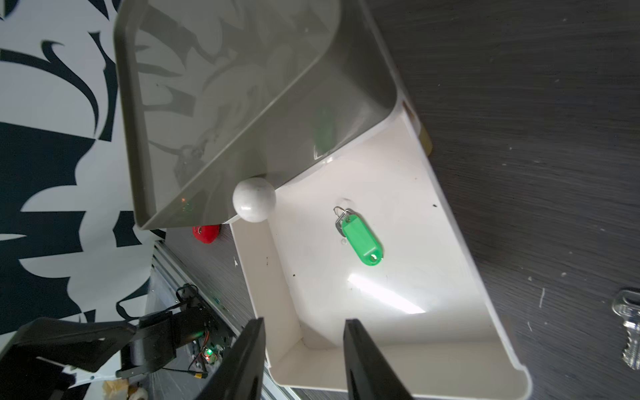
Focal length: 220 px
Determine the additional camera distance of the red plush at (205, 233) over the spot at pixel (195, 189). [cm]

32.2 cm

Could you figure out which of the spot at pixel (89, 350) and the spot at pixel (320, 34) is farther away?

the spot at pixel (89, 350)

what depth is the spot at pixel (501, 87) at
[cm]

20.9 cm

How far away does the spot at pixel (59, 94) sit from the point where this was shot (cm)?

45.9 cm

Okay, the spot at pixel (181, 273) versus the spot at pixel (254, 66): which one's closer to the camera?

the spot at pixel (254, 66)

